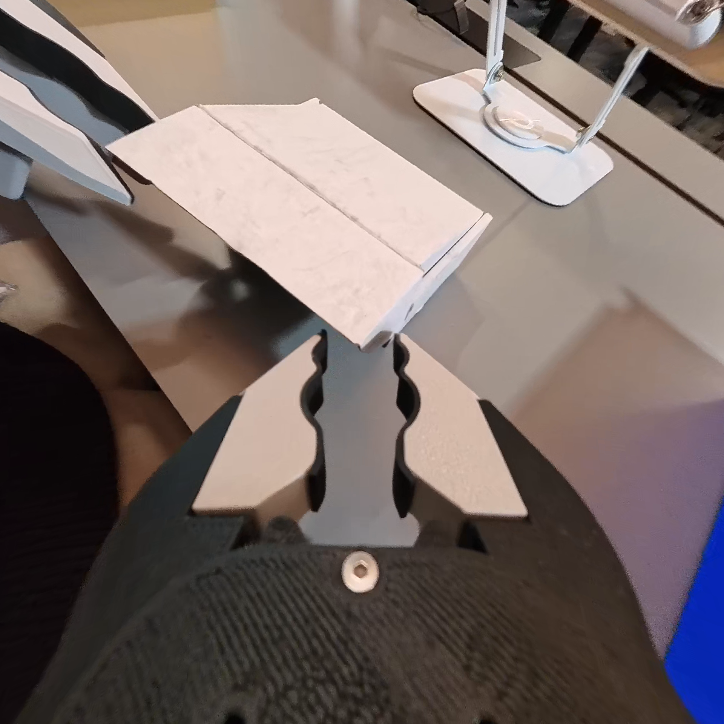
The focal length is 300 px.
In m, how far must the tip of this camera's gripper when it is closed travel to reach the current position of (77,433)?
0.20

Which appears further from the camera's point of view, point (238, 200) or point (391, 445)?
point (391, 445)

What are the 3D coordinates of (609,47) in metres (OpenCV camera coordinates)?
(2.085, -2.646, 2.554)

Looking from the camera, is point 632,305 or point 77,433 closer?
point 77,433

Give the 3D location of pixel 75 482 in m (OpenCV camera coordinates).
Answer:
(-0.175, 0.073, 0.185)

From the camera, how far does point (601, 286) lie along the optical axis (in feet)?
0.92

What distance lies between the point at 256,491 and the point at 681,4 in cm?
35.0

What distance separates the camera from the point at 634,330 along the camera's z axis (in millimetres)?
263

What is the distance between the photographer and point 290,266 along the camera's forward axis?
13.1 centimetres

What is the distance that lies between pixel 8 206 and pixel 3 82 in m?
0.26

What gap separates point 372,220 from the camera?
0.502 ft

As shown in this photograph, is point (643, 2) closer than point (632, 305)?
Yes

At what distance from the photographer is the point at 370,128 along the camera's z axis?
0.32 metres

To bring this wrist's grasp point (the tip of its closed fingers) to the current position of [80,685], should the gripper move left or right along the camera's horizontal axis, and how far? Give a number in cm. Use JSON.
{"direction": "left", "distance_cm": 3.7}

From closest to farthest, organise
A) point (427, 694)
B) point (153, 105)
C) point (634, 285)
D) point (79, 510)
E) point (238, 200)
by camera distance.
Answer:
point (427, 694) → point (238, 200) → point (79, 510) → point (153, 105) → point (634, 285)

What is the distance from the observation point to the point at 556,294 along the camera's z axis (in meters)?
0.26

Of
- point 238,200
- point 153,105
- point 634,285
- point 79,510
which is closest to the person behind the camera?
point 238,200

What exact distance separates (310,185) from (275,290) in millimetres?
79

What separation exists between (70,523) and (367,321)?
0.684 feet

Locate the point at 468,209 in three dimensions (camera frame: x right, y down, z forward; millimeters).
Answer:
(70, -100, 199)

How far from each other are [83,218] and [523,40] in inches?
27.44

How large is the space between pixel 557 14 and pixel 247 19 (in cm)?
193.0

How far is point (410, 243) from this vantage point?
154 millimetres

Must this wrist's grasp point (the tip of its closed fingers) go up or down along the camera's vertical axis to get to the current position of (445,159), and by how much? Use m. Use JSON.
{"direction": "up", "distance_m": 0.197}

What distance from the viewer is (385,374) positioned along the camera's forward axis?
201 mm

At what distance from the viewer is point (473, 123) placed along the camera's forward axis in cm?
35.2

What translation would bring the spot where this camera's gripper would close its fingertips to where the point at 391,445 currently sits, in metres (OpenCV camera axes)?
(0.018, 0.065, 0.030)
